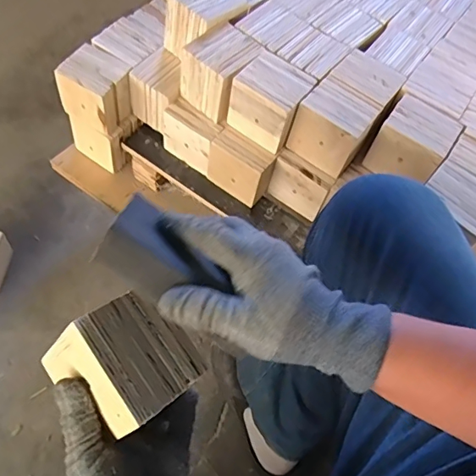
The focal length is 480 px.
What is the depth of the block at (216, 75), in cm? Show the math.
Edges: (234, 26), (192, 106)
Real size: about 13.4 cm
Size in pixels = sqrt((234 - 192)^2 + (106 - 26)^2) = 90 px
Distance from the camera = focal length * real size / size in pixels = 480 * 13.4 / 90 = 71.5 cm
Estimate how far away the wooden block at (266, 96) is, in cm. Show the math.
Edges: (286, 62), (243, 135)
Real size: about 12.4 cm
Size in pixels = sqrt((286 - 243)^2 + (135 - 62)^2) = 85 px
Distance from the camera = focal length * real size / size in pixels = 480 * 12.4 / 85 = 70.0 cm
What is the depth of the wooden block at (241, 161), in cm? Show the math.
Edges: (210, 146), (268, 183)
Real size: about 10.8 cm
Size in pixels = sqrt((268 - 210)^2 + (183 - 146)^2) = 69 px
Distance from the camera = focal length * real size / size in pixels = 480 * 10.8 / 69 = 75.1 cm
